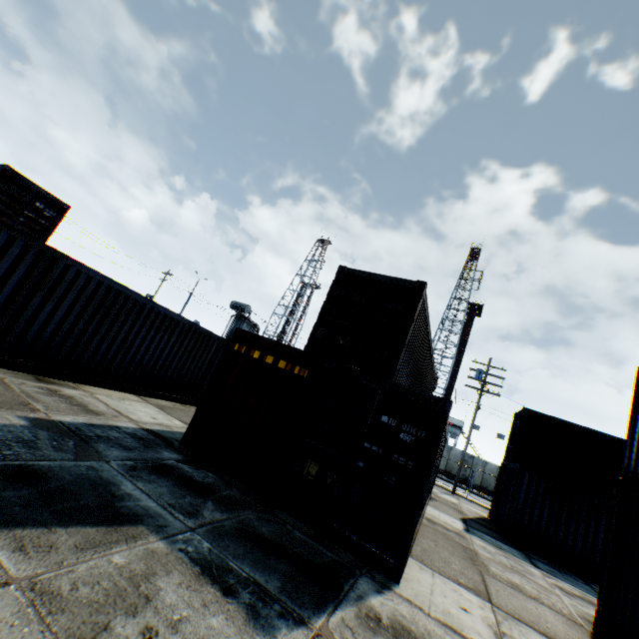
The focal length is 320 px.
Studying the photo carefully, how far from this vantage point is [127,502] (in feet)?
13.4

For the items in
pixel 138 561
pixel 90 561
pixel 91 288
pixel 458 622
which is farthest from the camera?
pixel 91 288

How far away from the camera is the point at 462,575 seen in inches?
262

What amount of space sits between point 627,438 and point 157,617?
33.2 ft

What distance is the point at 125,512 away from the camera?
152 inches

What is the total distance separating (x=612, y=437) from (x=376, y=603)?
1730 centimetres

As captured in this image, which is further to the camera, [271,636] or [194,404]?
[194,404]

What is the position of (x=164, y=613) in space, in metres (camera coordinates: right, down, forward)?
(-1.30, 2.47, 2.68)

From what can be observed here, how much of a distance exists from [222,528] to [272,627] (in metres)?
1.68

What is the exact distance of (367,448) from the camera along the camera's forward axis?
5.97m

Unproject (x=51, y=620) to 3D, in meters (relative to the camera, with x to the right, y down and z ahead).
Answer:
(-1.88, 2.11, 2.24)

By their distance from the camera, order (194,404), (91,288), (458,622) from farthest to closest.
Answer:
(194,404)
(91,288)
(458,622)

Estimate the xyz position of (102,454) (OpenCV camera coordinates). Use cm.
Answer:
(-351, 219, 516)

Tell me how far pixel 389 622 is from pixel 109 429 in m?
5.85

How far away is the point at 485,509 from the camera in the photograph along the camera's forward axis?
814 inches

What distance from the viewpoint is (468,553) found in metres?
8.52

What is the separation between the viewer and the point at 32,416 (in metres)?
5.48

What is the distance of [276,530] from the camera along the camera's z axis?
508 centimetres

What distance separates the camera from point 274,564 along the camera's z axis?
4102 mm

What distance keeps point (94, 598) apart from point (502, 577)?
8.97 metres

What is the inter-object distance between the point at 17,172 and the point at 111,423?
13469 millimetres

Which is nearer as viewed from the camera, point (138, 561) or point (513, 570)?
point (138, 561)

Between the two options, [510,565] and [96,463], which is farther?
[510,565]
